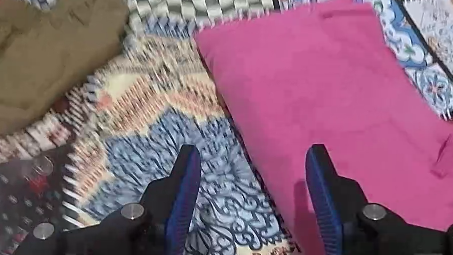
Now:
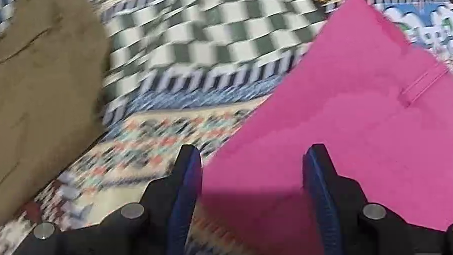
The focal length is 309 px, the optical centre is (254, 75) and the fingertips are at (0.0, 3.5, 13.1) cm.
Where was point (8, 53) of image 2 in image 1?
[53, 18]
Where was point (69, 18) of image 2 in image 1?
out of view
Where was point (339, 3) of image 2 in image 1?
out of view
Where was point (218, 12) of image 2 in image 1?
out of view
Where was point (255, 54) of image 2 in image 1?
[221, 14]
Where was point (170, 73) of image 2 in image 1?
[166, 20]
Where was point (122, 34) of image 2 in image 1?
[137, 7]
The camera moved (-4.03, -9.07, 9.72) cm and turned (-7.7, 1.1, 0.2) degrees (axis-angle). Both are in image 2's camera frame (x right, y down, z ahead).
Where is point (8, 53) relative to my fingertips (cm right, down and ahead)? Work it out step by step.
In image 1: (53, 18)
Lens distortion: too large to triangulate
Depth ≈ 20.1 cm
Right of the camera ≈ -21.0 cm
Down from the camera ≈ -1.9 cm
Offset = (right, down, depth) - fingertips = (-21.0, -1.9, 20.1) - (0.0, 3.5, 13.1) = (-21.0, -5.4, 7.0) cm
Between the fingers? no
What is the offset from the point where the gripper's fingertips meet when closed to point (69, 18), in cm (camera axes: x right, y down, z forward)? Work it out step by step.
In image 1: out of view, so can't triangulate
Depth ≈ 22.3 cm
Right of the camera ≈ -15.5 cm
Down from the camera ≈ -4.8 cm
Offset = (right, down, depth) - fingertips = (-15.5, -4.8, 22.3) - (0.0, 3.5, 13.1) = (-15.5, -8.3, 9.2) cm
Between the fingers? no
